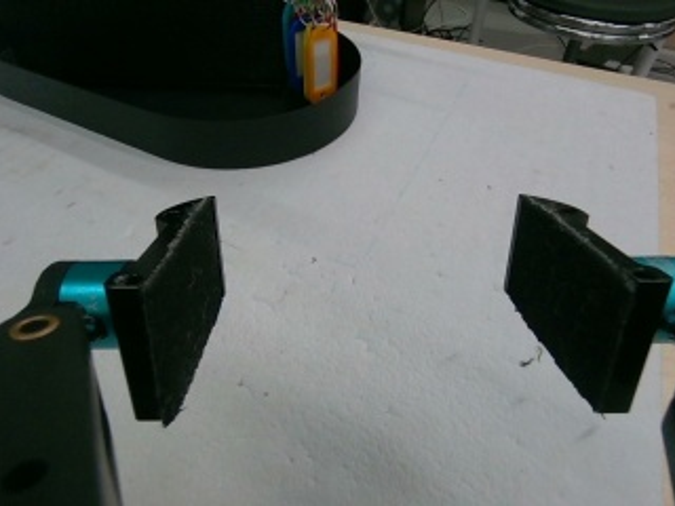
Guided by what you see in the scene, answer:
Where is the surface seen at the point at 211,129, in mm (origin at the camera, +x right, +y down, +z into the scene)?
(-65, -64, 234)

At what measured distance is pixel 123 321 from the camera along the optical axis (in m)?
0.073

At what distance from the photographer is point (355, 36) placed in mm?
392

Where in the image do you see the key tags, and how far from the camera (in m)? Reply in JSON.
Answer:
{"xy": [313, 47], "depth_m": 0.262}

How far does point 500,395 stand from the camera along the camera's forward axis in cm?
16.2

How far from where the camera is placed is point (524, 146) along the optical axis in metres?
0.277

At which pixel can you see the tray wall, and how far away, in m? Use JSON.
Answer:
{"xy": [157, 131], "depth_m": 0.244}

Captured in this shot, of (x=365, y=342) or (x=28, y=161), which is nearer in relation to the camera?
(x=365, y=342)

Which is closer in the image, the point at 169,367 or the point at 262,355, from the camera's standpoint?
the point at 169,367

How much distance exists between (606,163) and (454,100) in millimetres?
104

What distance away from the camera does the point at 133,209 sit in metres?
0.226

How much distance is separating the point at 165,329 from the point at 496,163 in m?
0.230

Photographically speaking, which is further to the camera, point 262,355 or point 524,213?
point 262,355

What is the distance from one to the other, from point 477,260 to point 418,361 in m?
0.062

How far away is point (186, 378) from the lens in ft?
0.284

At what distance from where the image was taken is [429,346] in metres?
0.175

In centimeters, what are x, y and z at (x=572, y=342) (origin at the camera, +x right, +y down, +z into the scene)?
(4.5, 1.7, 8.8)

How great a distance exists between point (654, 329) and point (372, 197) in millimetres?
172

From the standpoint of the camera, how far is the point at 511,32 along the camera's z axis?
6.817ft
